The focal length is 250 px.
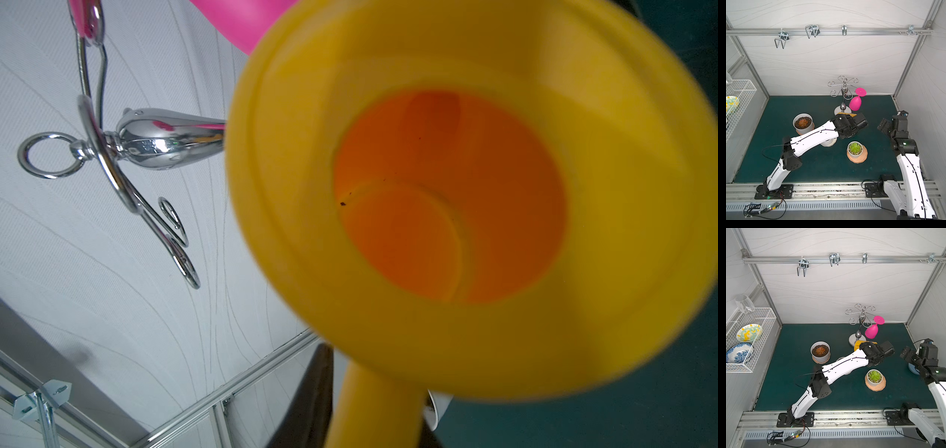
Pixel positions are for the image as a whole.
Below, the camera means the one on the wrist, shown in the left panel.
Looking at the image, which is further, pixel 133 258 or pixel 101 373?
pixel 101 373

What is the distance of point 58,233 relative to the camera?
0.380m

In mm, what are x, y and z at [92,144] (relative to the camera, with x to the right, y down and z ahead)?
(-116, -30, 110)

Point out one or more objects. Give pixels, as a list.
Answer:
- yellow watering can (485, 341)

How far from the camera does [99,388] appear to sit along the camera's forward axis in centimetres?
52.0

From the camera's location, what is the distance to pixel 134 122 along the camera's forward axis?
19.8 cm

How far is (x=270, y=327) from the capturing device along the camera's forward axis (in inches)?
29.81

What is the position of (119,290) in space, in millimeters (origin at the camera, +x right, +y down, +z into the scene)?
(-438, 127, 465)

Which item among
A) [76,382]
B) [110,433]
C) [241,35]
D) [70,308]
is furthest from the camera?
[110,433]

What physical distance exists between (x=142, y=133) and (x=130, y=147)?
0.051 feet

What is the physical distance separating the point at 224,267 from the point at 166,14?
438 millimetres

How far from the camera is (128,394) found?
0.569 meters

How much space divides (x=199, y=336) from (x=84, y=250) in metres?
0.313

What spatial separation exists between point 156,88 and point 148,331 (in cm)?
46.7

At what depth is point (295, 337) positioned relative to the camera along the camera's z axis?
2.786 feet

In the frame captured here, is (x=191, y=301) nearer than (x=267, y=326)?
Yes

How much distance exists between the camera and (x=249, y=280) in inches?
24.95

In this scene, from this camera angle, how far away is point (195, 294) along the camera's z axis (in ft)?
1.853
